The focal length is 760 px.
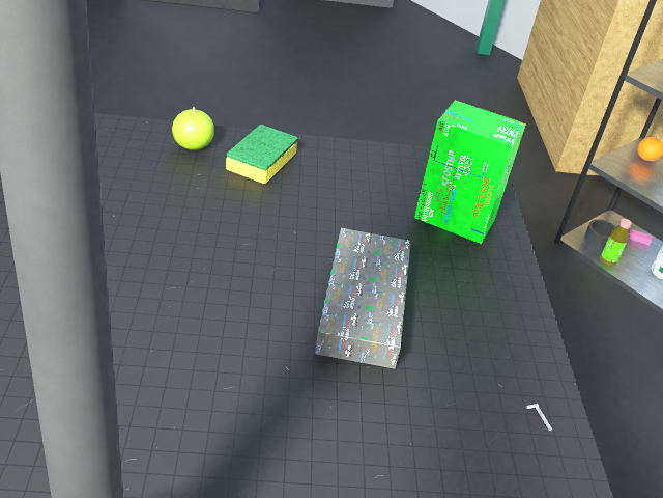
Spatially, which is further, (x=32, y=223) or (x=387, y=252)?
(x=387, y=252)

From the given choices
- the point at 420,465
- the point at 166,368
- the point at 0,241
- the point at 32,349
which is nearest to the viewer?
the point at 32,349

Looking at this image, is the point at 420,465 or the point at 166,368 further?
the point at 166,368

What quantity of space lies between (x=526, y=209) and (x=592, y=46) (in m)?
0.561

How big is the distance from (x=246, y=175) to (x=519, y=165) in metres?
1.760

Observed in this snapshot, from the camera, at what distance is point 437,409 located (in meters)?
0.821

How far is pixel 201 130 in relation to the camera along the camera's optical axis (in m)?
1.114

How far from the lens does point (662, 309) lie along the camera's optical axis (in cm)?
213.8

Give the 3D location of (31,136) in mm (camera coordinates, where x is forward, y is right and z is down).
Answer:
(330, -131, -49)

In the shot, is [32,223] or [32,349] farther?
[32,349]

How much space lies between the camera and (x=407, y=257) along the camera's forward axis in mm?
954

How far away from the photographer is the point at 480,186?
3.297 ft

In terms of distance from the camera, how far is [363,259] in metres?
0.941

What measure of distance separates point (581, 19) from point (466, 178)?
1.806m

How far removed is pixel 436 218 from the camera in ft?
3.495

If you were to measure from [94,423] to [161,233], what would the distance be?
1.879 ft

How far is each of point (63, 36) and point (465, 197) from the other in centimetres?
77.0

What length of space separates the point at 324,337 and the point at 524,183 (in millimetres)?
1895

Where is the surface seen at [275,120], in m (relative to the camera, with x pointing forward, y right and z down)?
(2.704, -0.202, -0.457)

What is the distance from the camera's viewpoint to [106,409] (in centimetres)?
43.9

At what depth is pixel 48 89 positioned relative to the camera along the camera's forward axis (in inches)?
12.60

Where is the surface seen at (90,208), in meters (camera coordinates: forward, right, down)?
(0.365, -0.116, -0.020)

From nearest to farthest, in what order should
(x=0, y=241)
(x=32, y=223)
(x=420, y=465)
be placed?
(x=32, y=223) < (x=420, y=465) < (x=0, y=241)
